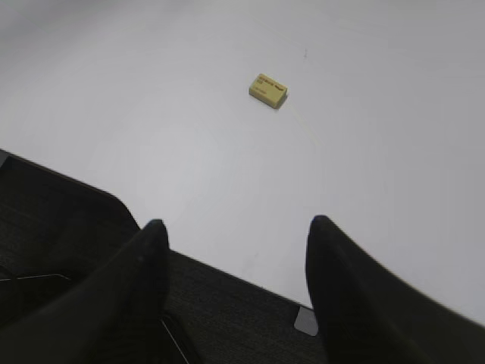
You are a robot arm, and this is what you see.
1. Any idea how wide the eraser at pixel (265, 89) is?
Something like 0.9in.
